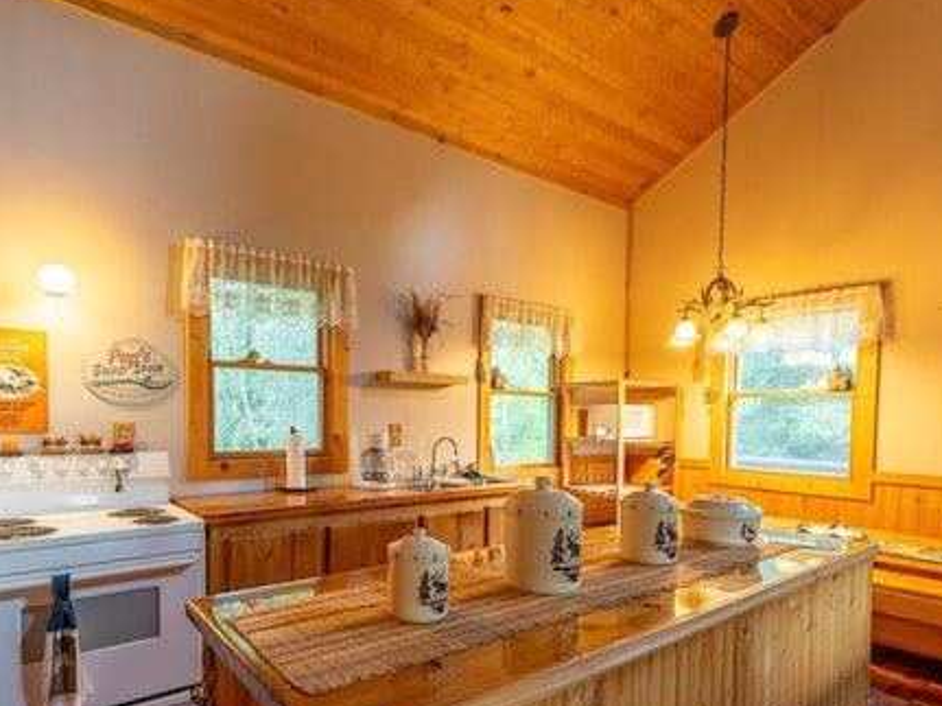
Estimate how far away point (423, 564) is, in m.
1.010
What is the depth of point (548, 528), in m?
1.145
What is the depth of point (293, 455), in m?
3.008
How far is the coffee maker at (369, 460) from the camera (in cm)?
340.4
